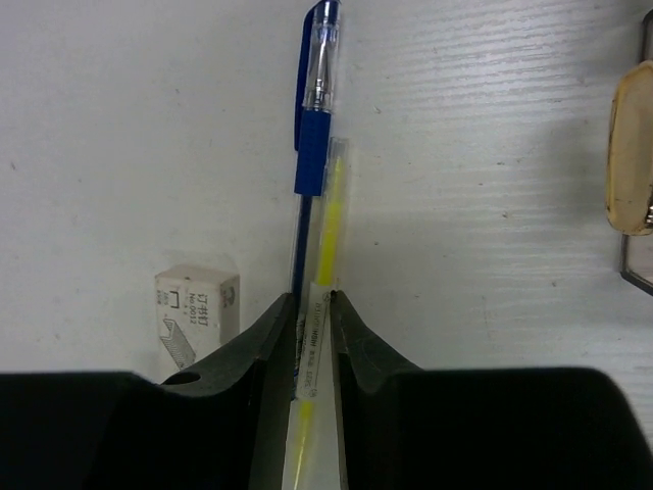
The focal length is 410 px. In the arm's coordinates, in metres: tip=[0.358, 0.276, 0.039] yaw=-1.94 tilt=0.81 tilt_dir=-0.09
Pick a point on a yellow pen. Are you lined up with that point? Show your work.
Yellow pen: at (334, 203)
Spot straight below the gripper: (318, 296)
Offset right in the picture ~ 0.007 m
Offset up in the picture ~ 0.036 m
Picture right, in the arm's axes = (cos(yaw), sin(yaw)) = (cos(-1.94), sin(-1.94)) = (-0.361, -0.933)
Picture up, in the arm's axes = (-sin(yaw), cos(yaw)) = (0.933, -0.361)
Move = offset right * picture right + offset up * picture up = 0.007 * (-0.361, -0.933) + 0.036 * (0.933, -0.361) = (0.031, -0.020) m
Goal = tip + move = (0.358, 0.276) + (0.031, -0.020) = (0.389, 0.256) m
Distance to move = sqrt(0.031**2 + (-0.020)**2) = 0.037 m
Lined up (within 0.02 m)? 0.037 >= 0.02, so no
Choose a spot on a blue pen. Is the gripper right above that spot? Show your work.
Blue pen: at (318, 55)
Spot straight below the gripper: (318, 296)
Offset right in the picture ~ 0.004 m
Offset up in the picture ~ 0.086 m
Picture right, in the arm's axes = (cos(yaw), sin(yaw)) = (cos(-1.94), sin(-1.94)) = (-0.361, -0.933)
Picture up, in the arm's axes = (-sin(yaw), cos(yaw)) = (0.933, -0.361)
Move = offset right * picture right + offset up * picture up = 0.004 * (-0.361, -0.933) + 0.086 * (0.933, -0.361) = (0.079, -0.035) m
Goal = tip + move = (0.358, 0.276) + (0.079, -0.035) = (0.437, 0.241) m
Distance to move = sqrt(0.079**2 + (-0.035)**2) = 0.086 m
Lined up (within 0.02 m)? 0.086 >= 0.02, so no
